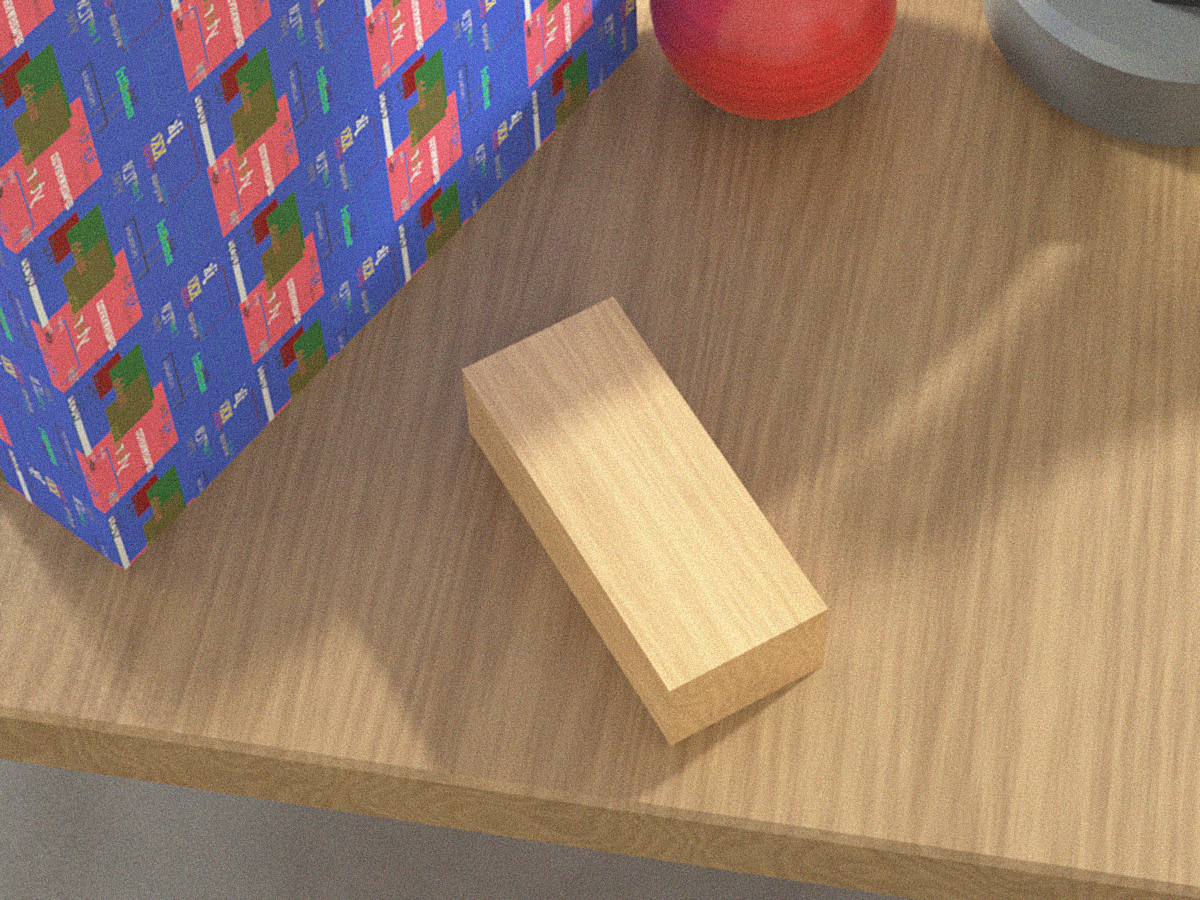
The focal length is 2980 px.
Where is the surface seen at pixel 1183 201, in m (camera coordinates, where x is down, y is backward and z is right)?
(-0.066, -0.798, 0.156)

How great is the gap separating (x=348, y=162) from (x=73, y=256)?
9.9cm

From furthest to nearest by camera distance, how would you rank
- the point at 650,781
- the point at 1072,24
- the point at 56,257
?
the point at 1072,24 > the point at 650,781 > the point at 56,257

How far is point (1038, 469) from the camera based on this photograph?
0.76 m

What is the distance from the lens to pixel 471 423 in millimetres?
760

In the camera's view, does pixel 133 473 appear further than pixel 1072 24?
No

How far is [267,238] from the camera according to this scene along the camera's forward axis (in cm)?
71.5

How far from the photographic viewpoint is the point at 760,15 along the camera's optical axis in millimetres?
768

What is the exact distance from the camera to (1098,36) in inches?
30.83

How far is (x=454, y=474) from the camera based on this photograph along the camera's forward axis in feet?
2.49

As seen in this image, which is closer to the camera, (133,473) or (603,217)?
(133,473)

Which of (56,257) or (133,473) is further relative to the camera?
(133,473)

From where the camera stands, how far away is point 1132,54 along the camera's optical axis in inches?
30.72

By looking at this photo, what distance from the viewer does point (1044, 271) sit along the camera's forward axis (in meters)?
0.79

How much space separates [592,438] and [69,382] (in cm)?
13.1

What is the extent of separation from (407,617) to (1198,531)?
198 millimetres

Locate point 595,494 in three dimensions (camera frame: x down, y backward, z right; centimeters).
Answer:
(1.1, -72.2, -0.1)

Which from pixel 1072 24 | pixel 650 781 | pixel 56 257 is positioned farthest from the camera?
pixel 1072 24

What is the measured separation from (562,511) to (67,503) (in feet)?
0.41

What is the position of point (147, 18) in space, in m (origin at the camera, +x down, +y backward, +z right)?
(-0.090, -0.622, -0.094)

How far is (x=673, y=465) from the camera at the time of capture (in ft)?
2.38

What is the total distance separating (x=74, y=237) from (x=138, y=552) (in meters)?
0.13

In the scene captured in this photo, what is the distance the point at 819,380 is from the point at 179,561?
0.558ft
